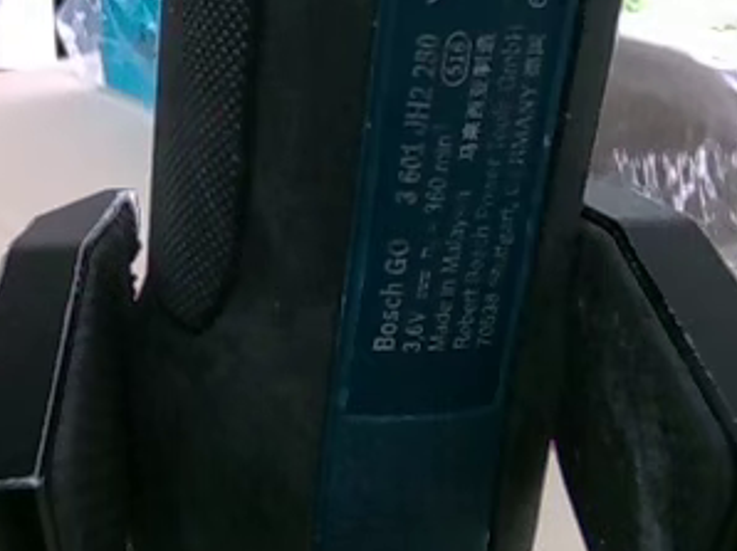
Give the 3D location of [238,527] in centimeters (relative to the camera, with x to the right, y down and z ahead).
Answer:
(-1.0, 2.0, 7.9)

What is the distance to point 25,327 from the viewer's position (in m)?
0.069

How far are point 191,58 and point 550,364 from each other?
0.036 metres

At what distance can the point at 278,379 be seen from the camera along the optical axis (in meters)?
0.072

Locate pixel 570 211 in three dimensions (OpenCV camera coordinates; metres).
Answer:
(0.015, -0.005, 0.074)

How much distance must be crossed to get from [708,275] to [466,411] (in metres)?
0.021

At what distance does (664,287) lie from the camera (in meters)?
0.074

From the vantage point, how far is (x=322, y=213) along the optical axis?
0.219 ft

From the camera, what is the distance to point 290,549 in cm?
7.9

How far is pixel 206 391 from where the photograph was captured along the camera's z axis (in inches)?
2.95

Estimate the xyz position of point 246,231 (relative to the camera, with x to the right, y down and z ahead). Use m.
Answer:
(-0.009, -0.003, 0.069)

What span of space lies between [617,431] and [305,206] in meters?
0.029

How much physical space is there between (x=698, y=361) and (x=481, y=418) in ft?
0.055

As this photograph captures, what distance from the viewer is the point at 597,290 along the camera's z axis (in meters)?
0.078

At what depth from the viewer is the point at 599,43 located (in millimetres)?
70

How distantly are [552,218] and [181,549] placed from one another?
0.040m

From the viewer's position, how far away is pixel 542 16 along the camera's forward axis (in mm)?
65
